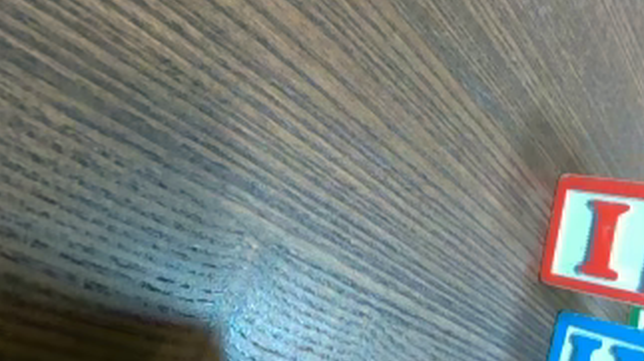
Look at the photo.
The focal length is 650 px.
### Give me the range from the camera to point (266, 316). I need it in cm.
10.1 cm

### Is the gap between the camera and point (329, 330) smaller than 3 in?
No

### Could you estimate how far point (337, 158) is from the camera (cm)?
10.9 cm

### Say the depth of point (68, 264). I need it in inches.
2.9 in

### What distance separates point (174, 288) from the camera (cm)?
8.7 cm

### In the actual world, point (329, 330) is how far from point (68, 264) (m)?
0.052 m

